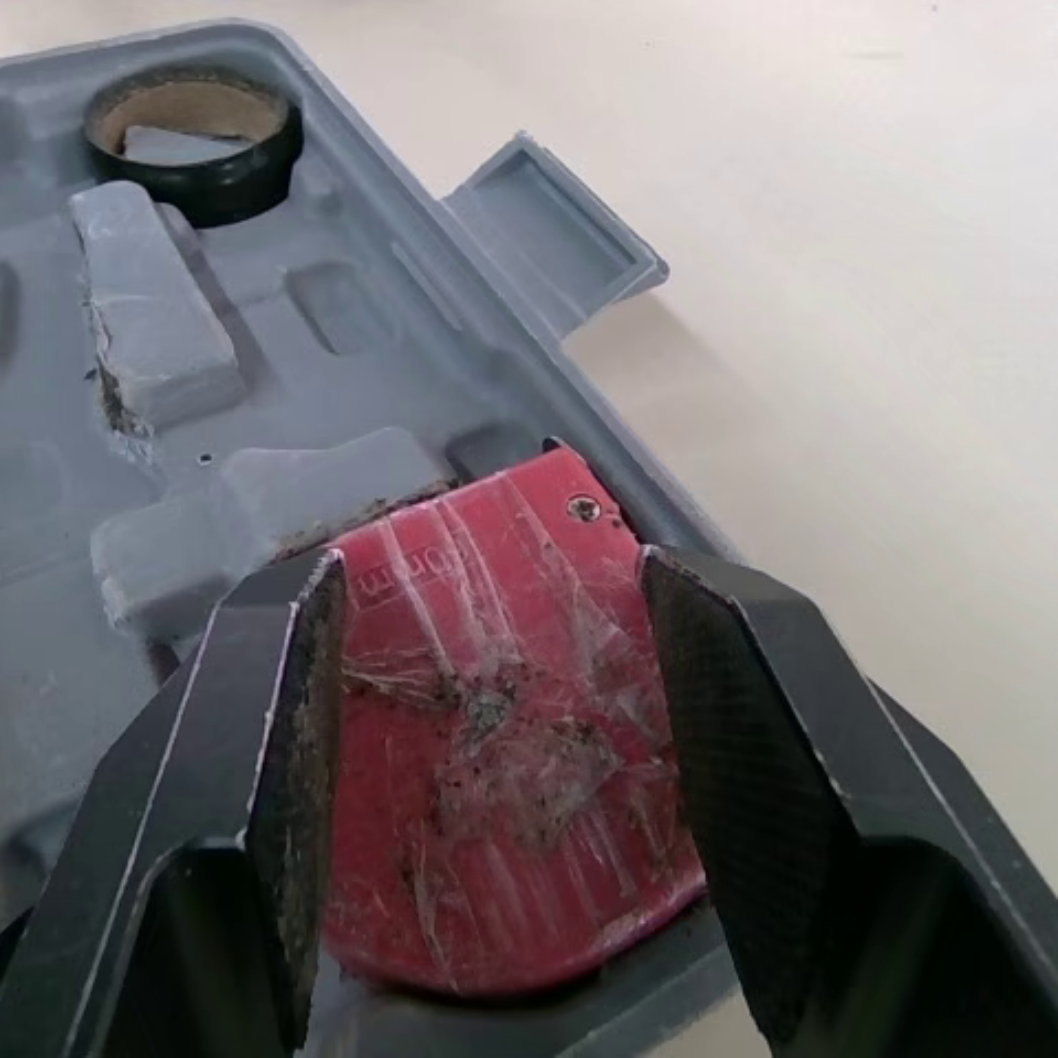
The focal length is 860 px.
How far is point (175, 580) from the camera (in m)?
0.109
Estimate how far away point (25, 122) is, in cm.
15.7
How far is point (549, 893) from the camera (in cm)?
8.4
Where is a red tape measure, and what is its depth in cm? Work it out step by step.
Location: (477, 726)
Endpoints: (433, 499), (529, 992)
Span in the image = √((529 − 433)² + (992 − 499)²) = 502 px
True span ≈ 5.4 cm
Distance from the camera = focal length × true span / span in the image = 860 × 5.4 / 502 = 9.3 cm
